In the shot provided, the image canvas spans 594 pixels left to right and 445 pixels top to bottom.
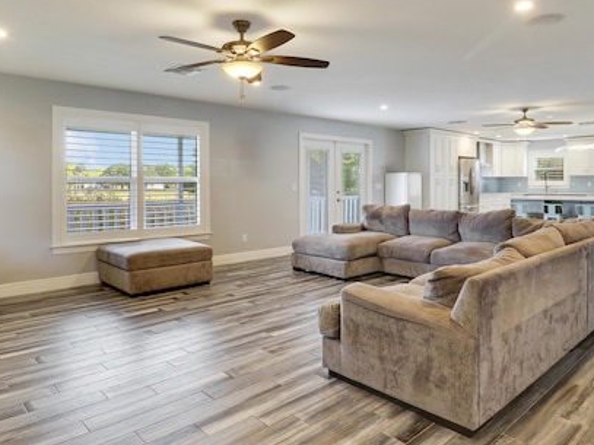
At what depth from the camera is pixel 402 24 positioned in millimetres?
3424

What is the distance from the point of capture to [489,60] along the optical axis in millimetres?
4414

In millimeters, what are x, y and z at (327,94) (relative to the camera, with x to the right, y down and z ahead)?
(441, -1840, 6108)

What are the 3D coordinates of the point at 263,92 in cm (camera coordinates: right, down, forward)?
(-47, -183, 604)

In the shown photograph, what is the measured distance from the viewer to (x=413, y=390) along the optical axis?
2.44 meters

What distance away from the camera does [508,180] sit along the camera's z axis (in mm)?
12891

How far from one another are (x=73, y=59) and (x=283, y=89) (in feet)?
8.32

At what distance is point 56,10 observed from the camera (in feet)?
10.5

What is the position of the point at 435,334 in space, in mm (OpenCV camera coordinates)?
(729, 585, 2310)

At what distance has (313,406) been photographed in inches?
102

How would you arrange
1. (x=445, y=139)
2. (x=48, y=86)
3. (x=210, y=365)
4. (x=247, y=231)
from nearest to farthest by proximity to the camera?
1. (x=210, y=365)
2. (x=48, y=86)
3. (x=247, y=231)
4. (x=445, y=139)

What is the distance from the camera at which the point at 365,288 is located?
2779 mm

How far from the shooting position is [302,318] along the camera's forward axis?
417 cm

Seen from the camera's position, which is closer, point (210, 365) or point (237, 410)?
point (237, 410)

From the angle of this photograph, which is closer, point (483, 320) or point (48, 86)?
point (483, 320)

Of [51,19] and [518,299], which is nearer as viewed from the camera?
[518,299]

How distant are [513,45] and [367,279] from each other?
10.7ft

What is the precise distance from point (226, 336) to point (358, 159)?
6250 millimetres

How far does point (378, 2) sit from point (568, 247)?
2198 millimetres

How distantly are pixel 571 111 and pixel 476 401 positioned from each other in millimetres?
7127

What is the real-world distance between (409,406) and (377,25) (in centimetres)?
282

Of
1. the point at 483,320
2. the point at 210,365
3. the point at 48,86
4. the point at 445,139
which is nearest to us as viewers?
the point at 483,320

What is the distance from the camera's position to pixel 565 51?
4.10 meters
